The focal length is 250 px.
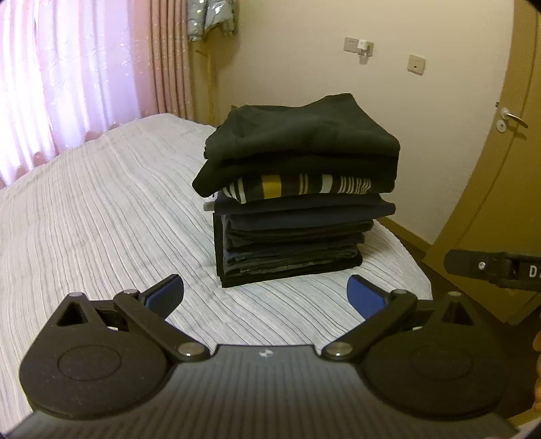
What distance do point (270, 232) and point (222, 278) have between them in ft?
0.532

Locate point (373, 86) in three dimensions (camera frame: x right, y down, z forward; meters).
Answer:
(0.607, -0.818, 1.246)

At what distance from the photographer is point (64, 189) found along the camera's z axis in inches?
30.67

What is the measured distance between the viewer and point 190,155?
95.3 centimetres

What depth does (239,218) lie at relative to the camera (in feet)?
1.498

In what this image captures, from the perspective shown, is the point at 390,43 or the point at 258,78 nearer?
the point at 390,43

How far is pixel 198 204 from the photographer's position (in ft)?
2.414

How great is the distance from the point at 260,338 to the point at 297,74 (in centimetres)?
170.3

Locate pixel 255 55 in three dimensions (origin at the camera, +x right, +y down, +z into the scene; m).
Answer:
(-0.128, -1.350, 1.692)

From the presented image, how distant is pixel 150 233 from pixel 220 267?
0.785 feet

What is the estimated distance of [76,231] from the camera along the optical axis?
62.7cm

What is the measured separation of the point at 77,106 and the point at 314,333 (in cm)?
207.0

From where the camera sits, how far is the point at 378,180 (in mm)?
439

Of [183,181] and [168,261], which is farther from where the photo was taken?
[183,181]

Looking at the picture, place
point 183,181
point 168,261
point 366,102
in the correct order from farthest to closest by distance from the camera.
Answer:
point 366,102, point 183,181, point 168,261

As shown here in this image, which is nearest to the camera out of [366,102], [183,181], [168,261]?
[168,261]

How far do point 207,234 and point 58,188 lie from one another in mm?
773

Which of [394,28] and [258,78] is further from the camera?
[258,78]

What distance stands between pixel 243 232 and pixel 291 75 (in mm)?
1574

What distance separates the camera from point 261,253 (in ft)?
1.738

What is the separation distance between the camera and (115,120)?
1603 millimetres

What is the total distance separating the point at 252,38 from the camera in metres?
1.615

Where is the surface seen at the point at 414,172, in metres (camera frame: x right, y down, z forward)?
(0.876, -0.317, 1.351)
